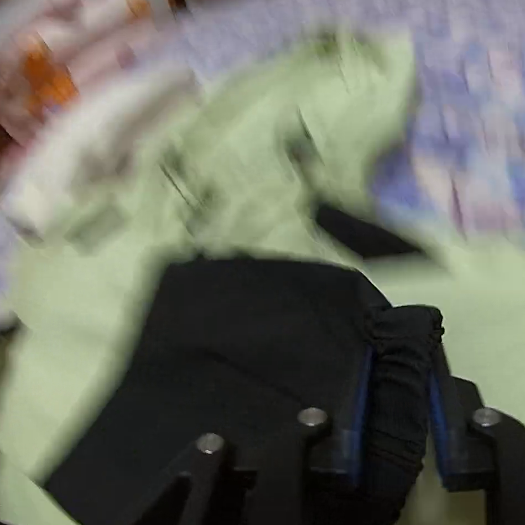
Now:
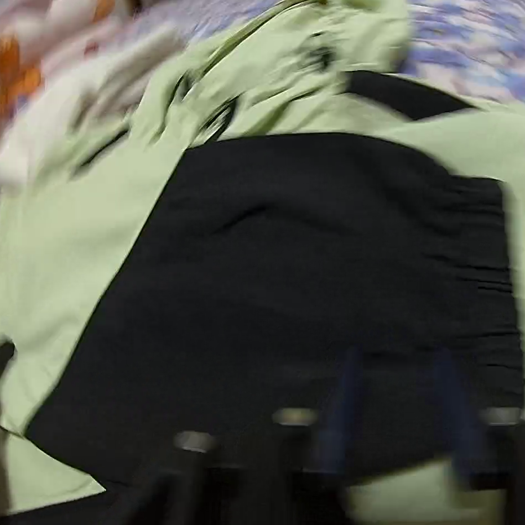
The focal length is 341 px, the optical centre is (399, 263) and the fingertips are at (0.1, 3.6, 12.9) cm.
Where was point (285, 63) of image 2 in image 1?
[265, 163]
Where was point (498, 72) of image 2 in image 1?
[507, 170]
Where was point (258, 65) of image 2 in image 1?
[242, 155]
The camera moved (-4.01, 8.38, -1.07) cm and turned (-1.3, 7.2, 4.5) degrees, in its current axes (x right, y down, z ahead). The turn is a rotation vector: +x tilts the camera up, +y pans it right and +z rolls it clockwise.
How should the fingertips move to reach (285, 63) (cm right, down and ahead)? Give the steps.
Match in image 1: (265, 163)
Lens distortion: too large to triangulate
Depth: about 22.4 cm
Right of the camera: about -9.0 cm
Down from the camera: about -15.8 cm
Offset = (right, down, depth) - fingertips = (-9.0, -15.8, 22.4) - (0.1, 3.6, 12.9) = (-9.1, -19.4, 9.5) cm
Would the fingertips close on that exact spot? no
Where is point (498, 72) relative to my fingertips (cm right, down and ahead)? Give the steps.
Match in image 1: (507, 170)
Lens distortion: too large to triangulate
Depth: about 24.3 cm
Right of the camera: about 8.2 cm
Down from the camera: about -16.0 cm
Offset = (right, down, depth) - fingertips = (8.2, -16.0, 24.3) - (0.1, 3.6, 12.9) = (8.1, -19.6, 11.4) cm
Would the fingertips close on that exact spot? no
